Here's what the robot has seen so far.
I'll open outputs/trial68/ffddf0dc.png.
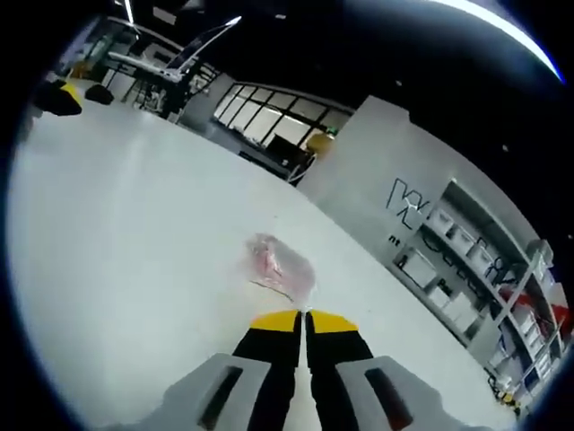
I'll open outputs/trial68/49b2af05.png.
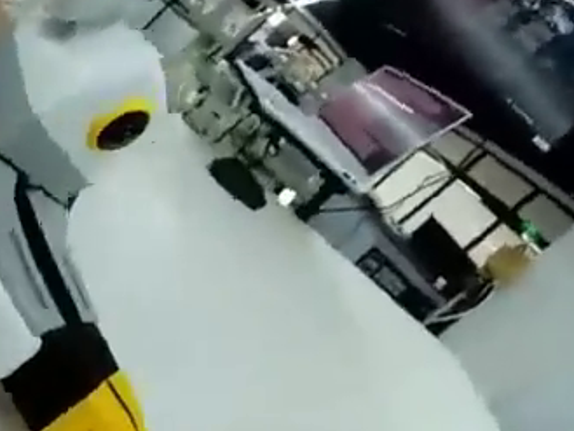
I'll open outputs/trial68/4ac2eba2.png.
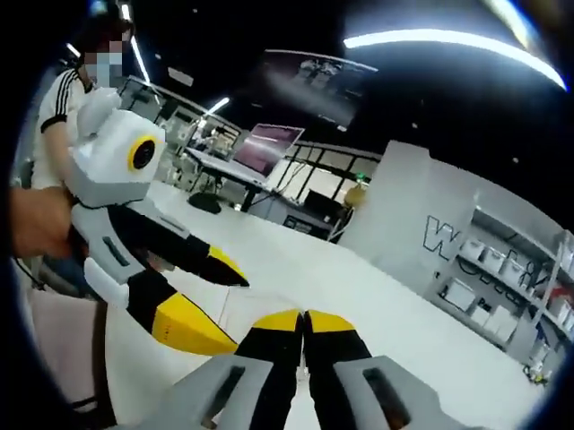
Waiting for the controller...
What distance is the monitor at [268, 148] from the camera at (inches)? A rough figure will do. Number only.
28

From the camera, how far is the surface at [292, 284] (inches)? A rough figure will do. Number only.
14

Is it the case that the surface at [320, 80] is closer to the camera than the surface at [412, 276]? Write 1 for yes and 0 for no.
1

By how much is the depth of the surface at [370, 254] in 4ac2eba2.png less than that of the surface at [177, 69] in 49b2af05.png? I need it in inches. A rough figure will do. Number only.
47

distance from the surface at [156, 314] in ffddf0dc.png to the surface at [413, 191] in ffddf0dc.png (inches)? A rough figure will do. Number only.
116

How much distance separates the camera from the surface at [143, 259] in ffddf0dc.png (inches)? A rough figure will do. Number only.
4

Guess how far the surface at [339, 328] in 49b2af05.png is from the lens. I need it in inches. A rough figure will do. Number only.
18

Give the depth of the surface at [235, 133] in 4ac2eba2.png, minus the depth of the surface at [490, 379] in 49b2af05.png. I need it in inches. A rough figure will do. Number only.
93

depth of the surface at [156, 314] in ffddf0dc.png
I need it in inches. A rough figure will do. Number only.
3

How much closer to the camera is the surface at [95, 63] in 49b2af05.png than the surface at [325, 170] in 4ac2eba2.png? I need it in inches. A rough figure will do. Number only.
185

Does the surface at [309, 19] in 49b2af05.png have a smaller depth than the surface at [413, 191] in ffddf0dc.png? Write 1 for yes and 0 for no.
0

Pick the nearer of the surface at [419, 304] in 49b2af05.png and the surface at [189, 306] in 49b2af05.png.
surface at [189, 306] in 49b2af05.png

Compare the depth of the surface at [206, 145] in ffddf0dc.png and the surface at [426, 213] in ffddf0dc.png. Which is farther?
surface at [426, 213] in ffddf0dc.png

